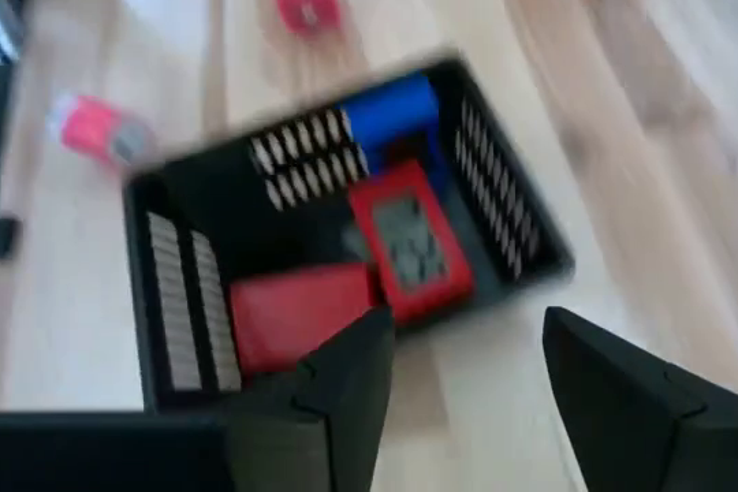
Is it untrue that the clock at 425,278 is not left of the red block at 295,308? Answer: no
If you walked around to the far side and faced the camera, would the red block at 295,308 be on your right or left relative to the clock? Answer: right
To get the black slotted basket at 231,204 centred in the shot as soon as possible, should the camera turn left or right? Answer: left
